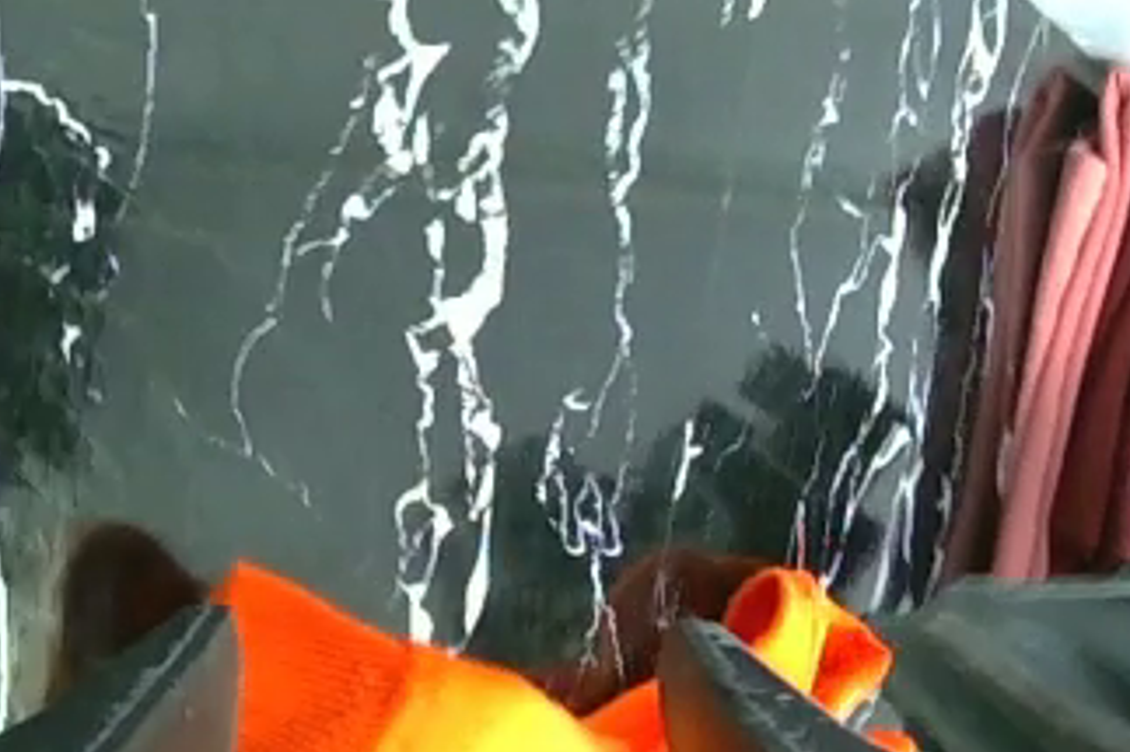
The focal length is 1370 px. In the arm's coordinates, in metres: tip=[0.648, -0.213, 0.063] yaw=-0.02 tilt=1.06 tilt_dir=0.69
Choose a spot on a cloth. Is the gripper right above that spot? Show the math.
Cloth: pixel (1103, 169)
Where the gripper would land: (342, 622)
Offset right in the image ~ 0.365 m
Offset up in the image ~ 0.043 m
Image right, in the arm's axes = (cos(yaw), sin(yaw)) = (cos(-0.02), sin(-0.02)) = (1.000, -0.020)
Image up, in the arm's axes = (-sin(yaw), cos(yaw)) = (0.020, 1.000)
Move = offset right * image right + offset up * image up = 0.365 * (1.000, -0.020) + 0.043 * (0.020, 1.000) = (0.366, 0.036) m
Target = tip + move = (0.648, -0.213) + (0.366, 0.036) = (1.014, -0.177) m
Distance to move = sqrt(0.366**2 + 0.036**2) = 0.368 m
Lined up (within 0.02 m)? 0.368 >= 0.02, so no
